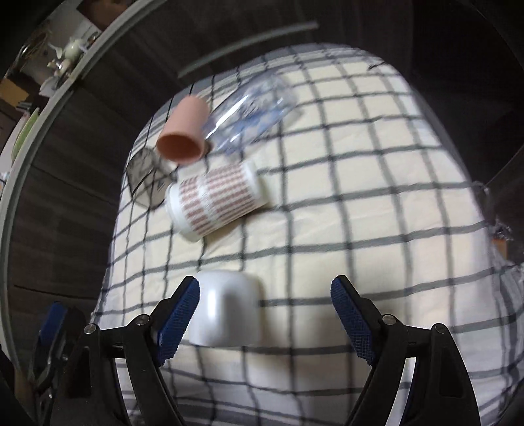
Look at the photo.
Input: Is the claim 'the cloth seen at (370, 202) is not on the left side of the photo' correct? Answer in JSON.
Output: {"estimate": "yes"}
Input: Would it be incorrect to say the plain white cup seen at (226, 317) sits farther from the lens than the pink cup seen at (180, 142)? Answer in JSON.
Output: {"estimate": "yes"}
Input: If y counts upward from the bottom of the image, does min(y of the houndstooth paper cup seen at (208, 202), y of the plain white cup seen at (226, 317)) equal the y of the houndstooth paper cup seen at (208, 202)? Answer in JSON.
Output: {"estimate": "no"}
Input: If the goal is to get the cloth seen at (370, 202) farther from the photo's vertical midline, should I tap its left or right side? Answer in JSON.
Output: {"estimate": "left"}
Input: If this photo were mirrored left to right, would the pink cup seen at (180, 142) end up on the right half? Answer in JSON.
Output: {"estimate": "yes"}
